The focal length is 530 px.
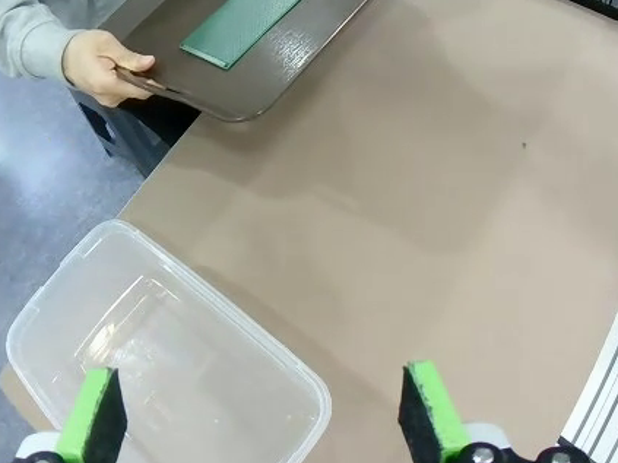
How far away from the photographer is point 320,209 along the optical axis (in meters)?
0.616

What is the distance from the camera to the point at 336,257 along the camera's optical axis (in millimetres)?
588

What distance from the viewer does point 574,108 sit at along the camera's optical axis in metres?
0.619

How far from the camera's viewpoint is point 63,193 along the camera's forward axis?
1.776 m

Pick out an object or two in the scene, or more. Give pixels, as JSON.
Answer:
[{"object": "clear tub", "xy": [167, 399]}]

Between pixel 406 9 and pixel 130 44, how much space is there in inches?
15.77

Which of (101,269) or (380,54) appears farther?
(380,54)

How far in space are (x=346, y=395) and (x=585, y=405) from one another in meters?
0.331

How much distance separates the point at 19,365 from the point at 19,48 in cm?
36.5

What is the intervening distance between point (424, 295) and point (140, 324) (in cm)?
32.2

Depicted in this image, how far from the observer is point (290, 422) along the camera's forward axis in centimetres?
52.2

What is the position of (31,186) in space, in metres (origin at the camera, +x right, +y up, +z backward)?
(-1.053, 0.169, -1.817)

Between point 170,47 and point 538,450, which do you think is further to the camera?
point 170,47

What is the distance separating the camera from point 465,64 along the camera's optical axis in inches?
26.43

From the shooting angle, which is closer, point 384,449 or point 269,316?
point 384,449

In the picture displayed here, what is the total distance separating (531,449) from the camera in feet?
1.545

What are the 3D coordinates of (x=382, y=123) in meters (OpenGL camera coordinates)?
(0.093, 0.135, -0.652)

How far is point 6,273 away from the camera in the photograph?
1.677 meters
